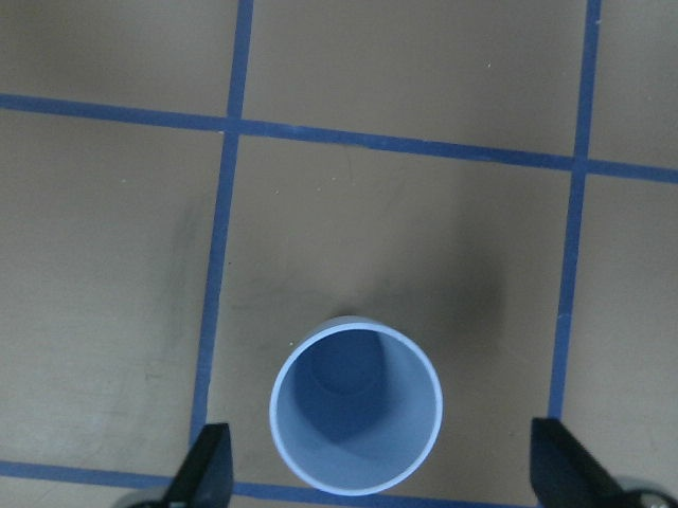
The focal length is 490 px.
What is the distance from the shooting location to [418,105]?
329 mm

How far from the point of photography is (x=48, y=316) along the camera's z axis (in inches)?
12.59

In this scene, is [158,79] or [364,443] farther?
[158,79]

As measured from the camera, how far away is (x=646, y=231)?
33.6 cm

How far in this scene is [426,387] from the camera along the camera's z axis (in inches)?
9.58

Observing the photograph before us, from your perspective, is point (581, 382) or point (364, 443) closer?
point (364, 443)

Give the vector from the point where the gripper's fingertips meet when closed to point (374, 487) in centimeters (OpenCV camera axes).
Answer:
(0.3, 4.9, 6.4)

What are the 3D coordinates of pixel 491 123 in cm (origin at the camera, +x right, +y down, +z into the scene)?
(10.1, -8.8, 33.1)

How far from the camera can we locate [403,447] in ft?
0.806

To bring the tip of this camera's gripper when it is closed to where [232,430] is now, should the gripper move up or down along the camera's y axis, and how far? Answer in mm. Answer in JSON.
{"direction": "down", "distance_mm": 59}

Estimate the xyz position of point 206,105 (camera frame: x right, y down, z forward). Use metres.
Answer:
(-0.089, -0.098, 0.324)

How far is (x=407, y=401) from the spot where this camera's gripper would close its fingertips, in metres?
0.118

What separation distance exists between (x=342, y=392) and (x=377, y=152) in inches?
6.33

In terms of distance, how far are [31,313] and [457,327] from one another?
280mm

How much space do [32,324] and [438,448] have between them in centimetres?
27.9

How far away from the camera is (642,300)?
13.22 inches

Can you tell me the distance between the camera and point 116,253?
32.2 cm

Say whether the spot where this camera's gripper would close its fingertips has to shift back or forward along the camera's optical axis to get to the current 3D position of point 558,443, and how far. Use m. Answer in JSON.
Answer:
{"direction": "back", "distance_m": 0.033}

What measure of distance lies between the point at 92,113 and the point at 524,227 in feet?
0.970

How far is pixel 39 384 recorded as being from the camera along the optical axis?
319mm

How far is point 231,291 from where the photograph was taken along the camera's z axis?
0.325 meters

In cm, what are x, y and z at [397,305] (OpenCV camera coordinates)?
(3.8, 3.4, 32.9)

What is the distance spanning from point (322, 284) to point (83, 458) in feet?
0.634

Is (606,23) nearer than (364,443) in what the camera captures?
No

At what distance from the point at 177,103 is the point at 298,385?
0.198m
